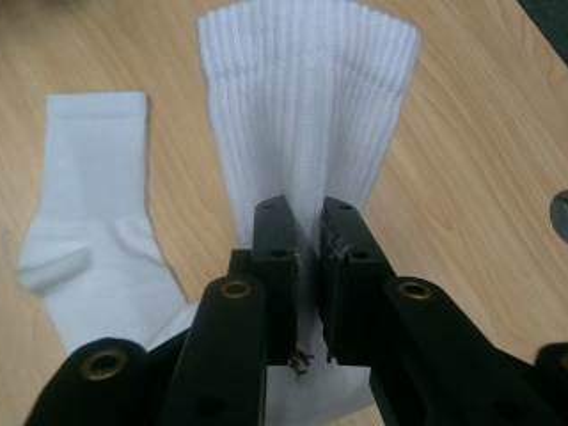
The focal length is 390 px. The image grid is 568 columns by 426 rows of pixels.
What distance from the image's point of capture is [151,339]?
24.4 cm

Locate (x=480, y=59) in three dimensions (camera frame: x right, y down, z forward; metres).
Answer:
(0.173, -0.136, 0.348)

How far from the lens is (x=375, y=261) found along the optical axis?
3.02 inches

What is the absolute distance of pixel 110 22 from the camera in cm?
30.1

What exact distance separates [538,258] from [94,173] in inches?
13.32

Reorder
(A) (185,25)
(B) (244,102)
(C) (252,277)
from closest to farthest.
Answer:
(C) (252,277) < (B) (244,102) < (A) (185,25)

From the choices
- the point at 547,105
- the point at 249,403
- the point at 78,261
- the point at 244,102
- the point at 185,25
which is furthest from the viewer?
the point at 547,105

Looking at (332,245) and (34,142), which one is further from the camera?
(34,142)

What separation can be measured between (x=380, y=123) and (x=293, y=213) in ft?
0.147

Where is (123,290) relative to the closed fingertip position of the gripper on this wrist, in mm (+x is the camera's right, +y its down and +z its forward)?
(-109, 45, 137)

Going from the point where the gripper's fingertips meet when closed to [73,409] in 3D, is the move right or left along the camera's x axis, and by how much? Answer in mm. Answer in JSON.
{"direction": "left", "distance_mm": 30}

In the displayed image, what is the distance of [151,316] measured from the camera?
0.816ft

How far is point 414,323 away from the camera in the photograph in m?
0.063

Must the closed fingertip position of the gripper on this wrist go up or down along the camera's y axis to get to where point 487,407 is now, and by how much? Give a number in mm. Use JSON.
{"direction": "down", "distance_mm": 17}

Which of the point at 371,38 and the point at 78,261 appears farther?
the point at 78,261

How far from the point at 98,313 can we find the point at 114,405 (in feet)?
0.728

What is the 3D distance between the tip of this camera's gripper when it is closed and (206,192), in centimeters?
17.7

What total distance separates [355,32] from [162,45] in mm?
244

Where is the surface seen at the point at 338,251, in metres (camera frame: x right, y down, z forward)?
(0.011, 0.008, 0.083)

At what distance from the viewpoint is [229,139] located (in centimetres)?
11.1

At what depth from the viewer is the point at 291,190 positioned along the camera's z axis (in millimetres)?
104

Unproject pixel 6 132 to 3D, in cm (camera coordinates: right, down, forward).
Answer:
(-20.0, -5.8, 26.5)

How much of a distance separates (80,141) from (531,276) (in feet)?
1.150

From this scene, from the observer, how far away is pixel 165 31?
12.10 inches

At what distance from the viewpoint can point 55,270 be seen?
0.797 feet

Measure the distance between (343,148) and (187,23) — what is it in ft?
0.833
